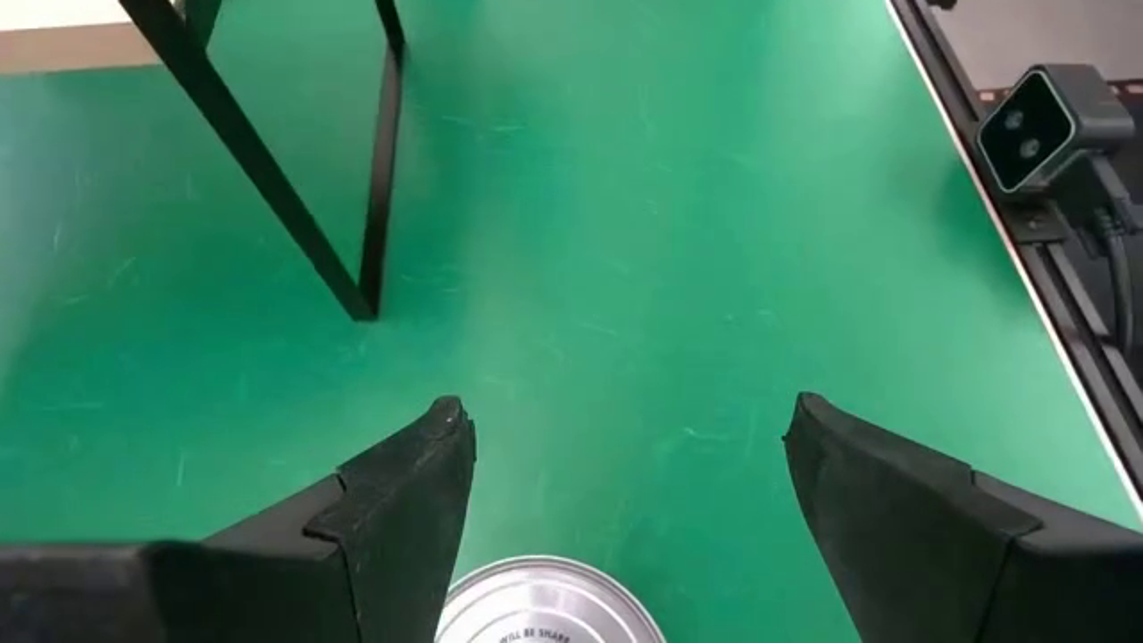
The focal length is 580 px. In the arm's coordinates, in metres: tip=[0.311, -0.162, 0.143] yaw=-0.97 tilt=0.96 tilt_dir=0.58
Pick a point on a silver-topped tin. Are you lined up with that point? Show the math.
Silver-topped tin: at (543, 606)
Spot straight below the gripper: (599, 576)
Gap right in the picture ≈ -0.019 m
Gap up in the picture ≈ -0.017 m
Picture right, in the arm's axes = (cos(yaw), sin(yaw)) = (cos(-0.97), sin(-0.97)) = (0.565, -0.825)
Picture up, in the arm's axes = (-sin(yaw), cos(yaw)) = (0.825, 0.565)
Move = gap right × picture right + gap up × picture up = -0.019 × (0.565, -0.825) + (-0.017) × (0.825, 0.565) = (-0.025, 0.006) m
New position = tip + move = (0.311, -0.162) + (-0.025, 0.006) = (0.286, -0.156) m
Length of the move = √((-0.025)² + 0.006²) = 0.026 m
Lined up (within 0.02 m)? 0.026 ≥ 0.02, so no
